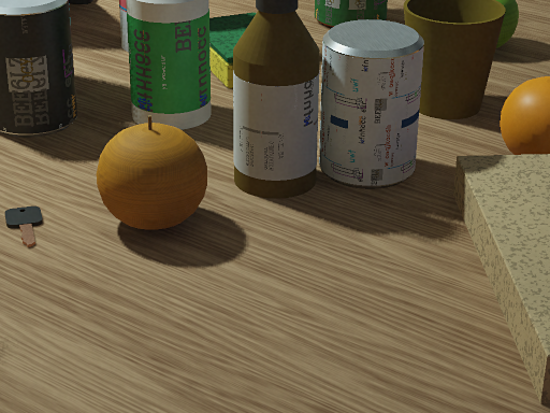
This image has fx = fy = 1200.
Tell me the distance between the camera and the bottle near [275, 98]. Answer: 85.0 cm
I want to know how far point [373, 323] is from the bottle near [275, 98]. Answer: 19.3 cm
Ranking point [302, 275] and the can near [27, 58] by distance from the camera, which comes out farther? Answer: The can near [27, 58]
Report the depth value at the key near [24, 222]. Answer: 84.6 cm
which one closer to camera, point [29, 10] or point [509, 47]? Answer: Point [29, 10]
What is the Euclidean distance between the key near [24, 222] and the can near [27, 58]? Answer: 16.1 cm
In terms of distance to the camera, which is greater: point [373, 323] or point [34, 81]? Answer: Point [34, 81]
